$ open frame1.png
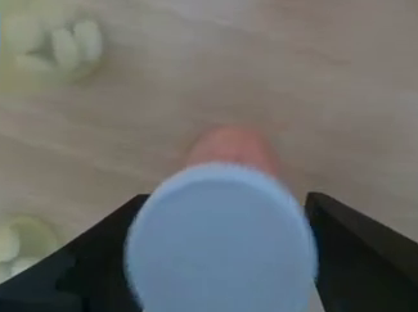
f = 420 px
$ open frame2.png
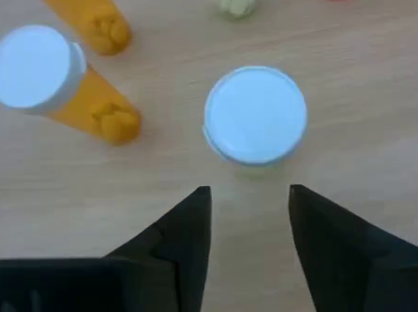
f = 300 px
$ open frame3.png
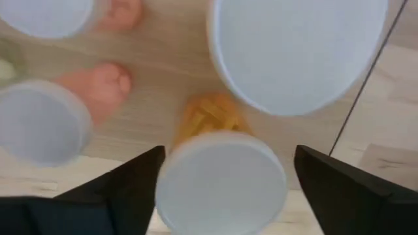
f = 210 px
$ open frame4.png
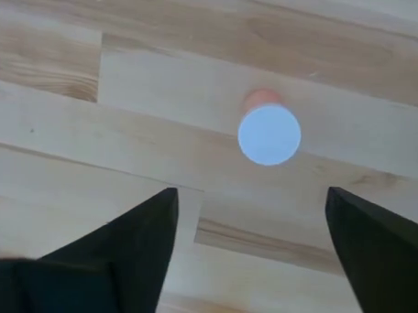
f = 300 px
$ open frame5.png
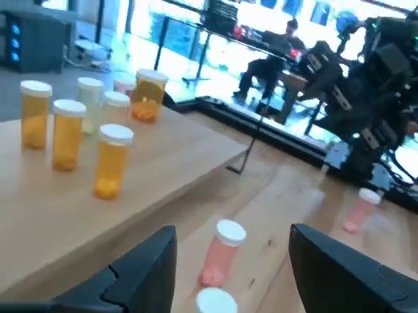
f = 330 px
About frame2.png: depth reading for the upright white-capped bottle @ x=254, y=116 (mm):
78
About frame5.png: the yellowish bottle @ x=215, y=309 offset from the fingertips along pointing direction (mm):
60
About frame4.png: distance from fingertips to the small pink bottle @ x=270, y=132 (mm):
34
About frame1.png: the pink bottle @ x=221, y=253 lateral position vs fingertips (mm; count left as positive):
+5
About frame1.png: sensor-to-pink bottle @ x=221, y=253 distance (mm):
69
